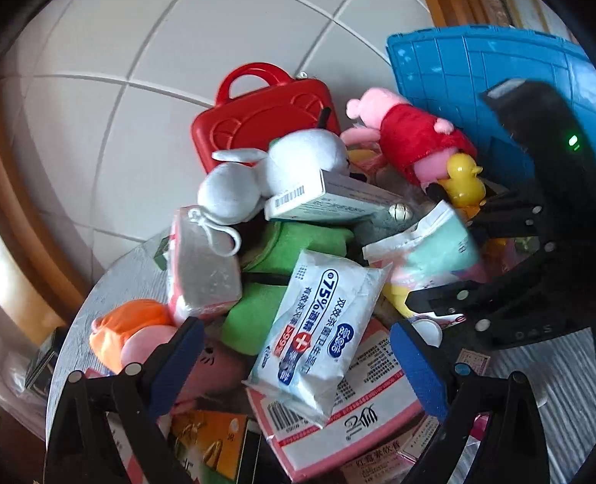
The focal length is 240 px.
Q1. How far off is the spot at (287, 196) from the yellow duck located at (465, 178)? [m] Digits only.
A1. 0.166

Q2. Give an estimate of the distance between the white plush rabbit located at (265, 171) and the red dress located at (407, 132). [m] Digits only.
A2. 0.152

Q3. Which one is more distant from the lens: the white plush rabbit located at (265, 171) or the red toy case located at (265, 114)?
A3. red toy case

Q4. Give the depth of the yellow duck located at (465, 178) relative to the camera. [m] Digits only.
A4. 0.173

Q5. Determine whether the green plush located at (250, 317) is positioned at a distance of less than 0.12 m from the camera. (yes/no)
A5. no

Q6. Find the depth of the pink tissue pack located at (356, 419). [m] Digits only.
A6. 0.111

